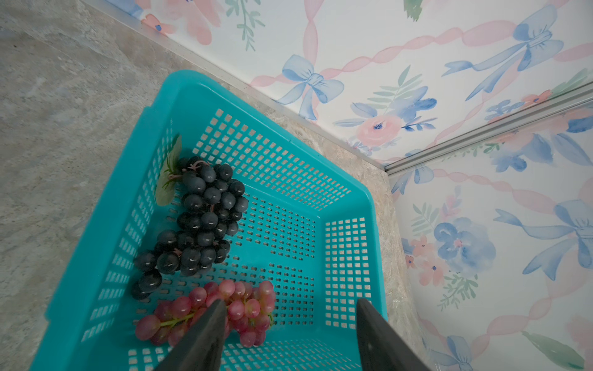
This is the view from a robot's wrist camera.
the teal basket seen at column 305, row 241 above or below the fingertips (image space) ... above
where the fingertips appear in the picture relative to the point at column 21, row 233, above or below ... below
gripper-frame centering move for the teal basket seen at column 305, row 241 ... 2.5 centimetres right, 16.4 centimetres down
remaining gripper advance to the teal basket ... 23.7 centimetres
